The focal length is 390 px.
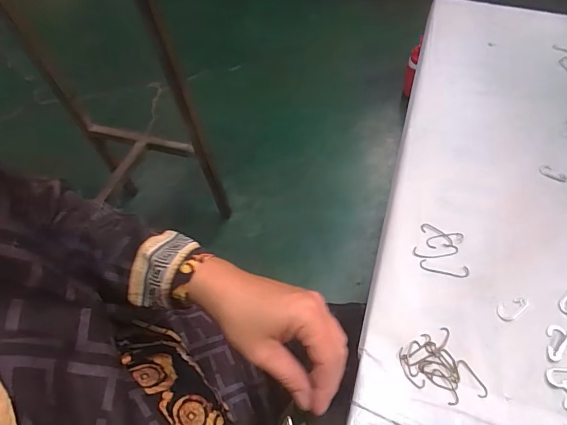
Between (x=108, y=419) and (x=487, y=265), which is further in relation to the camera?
(x=487, y=265)

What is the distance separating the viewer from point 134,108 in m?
1.879

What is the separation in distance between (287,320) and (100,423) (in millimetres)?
127

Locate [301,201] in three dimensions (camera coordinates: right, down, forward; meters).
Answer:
(0.077, -0.045, 1.483)

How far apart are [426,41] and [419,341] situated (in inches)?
21.40

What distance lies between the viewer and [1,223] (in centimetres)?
22.6

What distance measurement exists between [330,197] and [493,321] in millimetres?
1138

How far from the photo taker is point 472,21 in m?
0.676

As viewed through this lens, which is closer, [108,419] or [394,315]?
[108,419]

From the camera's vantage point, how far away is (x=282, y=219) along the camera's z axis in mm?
1465

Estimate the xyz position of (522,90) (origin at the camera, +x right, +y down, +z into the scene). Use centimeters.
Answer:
(39.0, -20.0, 57.3)

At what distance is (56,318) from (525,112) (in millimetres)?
621

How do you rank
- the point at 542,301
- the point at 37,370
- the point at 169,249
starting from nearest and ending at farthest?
the point at 37,370 < the point at 169,249 < the point at 542,301

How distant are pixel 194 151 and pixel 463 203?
2.866 feet

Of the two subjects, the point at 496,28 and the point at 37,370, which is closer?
the point at 37,370

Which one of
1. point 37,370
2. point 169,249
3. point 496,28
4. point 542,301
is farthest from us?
point 496,28

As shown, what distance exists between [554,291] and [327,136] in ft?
4.746

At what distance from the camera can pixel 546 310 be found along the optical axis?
37.1 cm

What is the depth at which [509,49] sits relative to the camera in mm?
635

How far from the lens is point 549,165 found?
48.1 centimetres

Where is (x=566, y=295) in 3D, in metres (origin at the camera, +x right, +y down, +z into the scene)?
(0.304, 0.090, 0.376)

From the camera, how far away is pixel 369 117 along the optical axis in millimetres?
1712

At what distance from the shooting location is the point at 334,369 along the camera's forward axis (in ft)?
0.967
